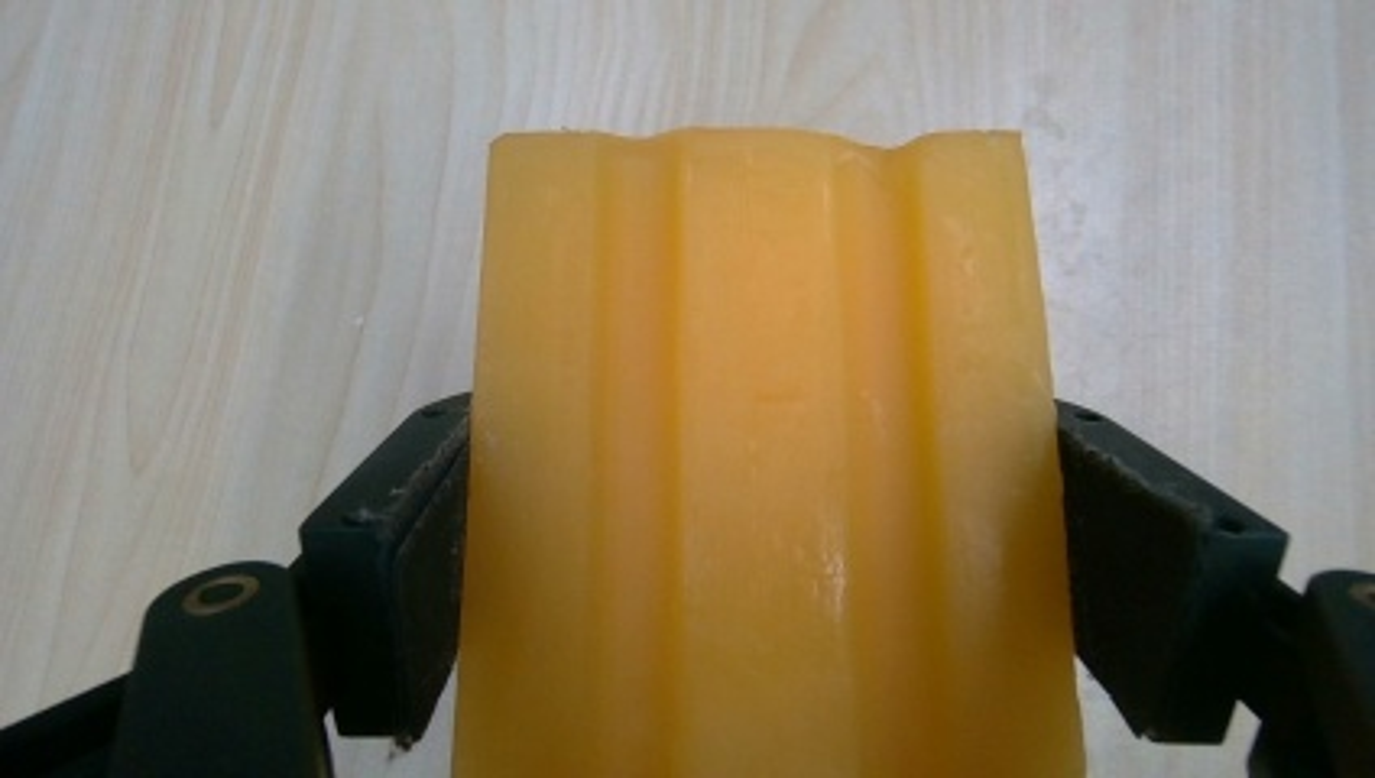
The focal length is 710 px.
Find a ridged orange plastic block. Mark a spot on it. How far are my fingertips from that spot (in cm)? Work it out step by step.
Where the fingertips would meet: pixel (747, 436), depth ≈ 11.4 cm
Ridged orange plastic block: pixel (766, 591), depth ≈ 7.6 cm
Forward = object depth - fingertip depth = 7.6 - 11.4 = -3.8 cm
Right of the fingertips ≈ -0.1 cm
Down from the fingertips ≈ 1.4 cm
Total distance = √(forward² + right² + down²) = √((-3.8)² + (-0.1)² + 1.4²) = 4.1 cm
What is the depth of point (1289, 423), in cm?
17.9
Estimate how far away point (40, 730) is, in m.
0.057
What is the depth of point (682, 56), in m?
0.201
